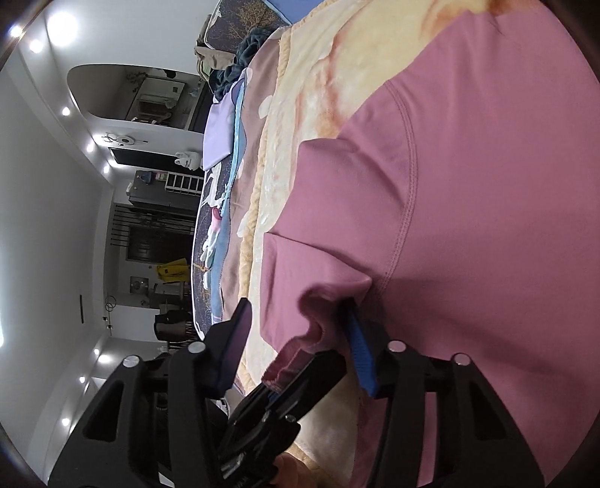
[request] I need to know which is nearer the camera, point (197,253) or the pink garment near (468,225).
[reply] Pretty sure it's the pink garment near (468,225).
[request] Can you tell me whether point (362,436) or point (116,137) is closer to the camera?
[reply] Point (362,436), by the look of it.
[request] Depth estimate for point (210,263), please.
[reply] Somewhere near 61.4 cm.
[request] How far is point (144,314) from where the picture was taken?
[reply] Maybe 384.0 cm.
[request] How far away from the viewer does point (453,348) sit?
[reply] Roughly 9.2 cm from the viewpoint.
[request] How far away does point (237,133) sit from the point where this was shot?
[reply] About 64.6 cm from the camera.
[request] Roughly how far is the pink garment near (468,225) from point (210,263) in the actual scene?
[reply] Close to 61.7 cm.
